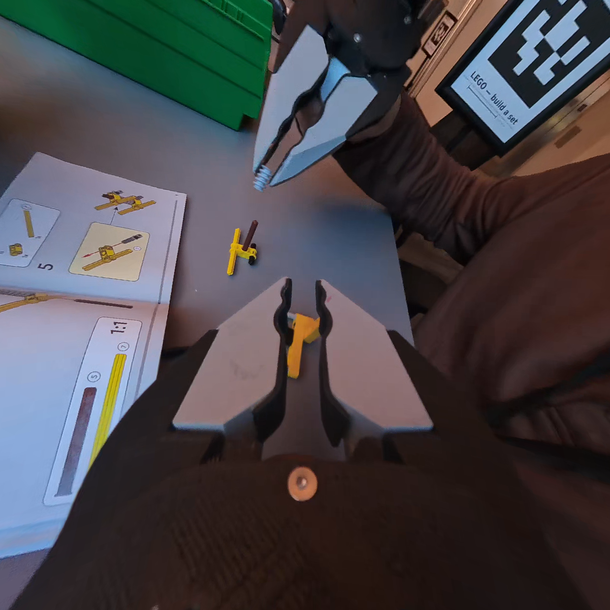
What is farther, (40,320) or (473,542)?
(40,320)

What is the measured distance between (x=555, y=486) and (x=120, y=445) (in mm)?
264

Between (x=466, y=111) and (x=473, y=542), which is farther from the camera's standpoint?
(x=466, y=111)

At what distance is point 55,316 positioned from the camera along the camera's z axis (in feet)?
0.391

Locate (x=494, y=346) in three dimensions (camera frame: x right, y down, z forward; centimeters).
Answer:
(18.1, 4.0, 24.5)

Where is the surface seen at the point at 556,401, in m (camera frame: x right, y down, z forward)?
(0.193, 0.074, 0.197)

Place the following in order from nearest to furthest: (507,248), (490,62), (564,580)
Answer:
1. (564,580)
2. (507,248)
3. (490,62)

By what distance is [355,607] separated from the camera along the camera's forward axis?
0.121ft

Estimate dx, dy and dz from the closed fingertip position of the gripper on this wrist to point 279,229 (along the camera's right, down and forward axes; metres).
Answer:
(-0.027, -0.066, 0.123)

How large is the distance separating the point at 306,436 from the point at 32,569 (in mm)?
130

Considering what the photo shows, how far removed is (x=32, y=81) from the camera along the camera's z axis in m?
0.227

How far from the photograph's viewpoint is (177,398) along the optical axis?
2.77 inches

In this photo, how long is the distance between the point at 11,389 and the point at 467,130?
91.5cm

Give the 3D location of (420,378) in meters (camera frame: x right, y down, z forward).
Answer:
(0.034, 0.022, 0.076)

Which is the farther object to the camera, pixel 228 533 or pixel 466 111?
pixel 466 111

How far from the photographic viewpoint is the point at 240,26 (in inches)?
10.25

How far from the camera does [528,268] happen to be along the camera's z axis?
25.2cm

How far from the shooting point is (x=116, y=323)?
0.426ft

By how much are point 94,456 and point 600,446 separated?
0.965ft

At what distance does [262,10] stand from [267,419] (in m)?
0.568

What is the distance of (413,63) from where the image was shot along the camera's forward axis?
13.502ft

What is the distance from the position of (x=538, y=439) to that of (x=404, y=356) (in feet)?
0.675

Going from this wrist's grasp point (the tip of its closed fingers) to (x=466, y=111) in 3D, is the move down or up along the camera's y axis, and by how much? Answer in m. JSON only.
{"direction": "up", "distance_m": 0.454}

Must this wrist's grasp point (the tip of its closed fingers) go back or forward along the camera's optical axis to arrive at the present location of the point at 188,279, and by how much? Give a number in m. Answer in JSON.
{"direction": "forward", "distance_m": 0.043}

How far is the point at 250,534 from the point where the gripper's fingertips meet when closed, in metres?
0.122

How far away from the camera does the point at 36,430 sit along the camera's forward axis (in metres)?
0.101

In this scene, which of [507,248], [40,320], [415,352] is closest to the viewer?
[415,352]
